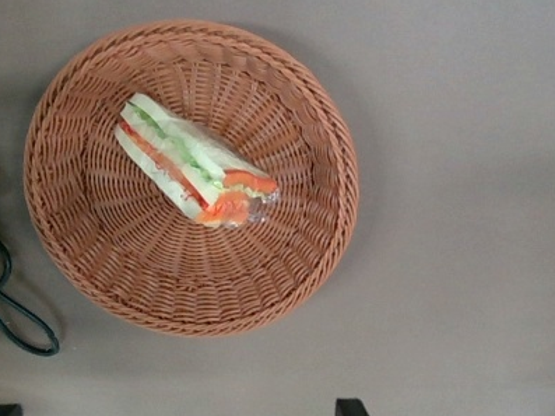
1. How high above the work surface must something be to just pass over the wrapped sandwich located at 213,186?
13.1 centimetres.
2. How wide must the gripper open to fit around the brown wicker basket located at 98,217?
28.9 centimetres.
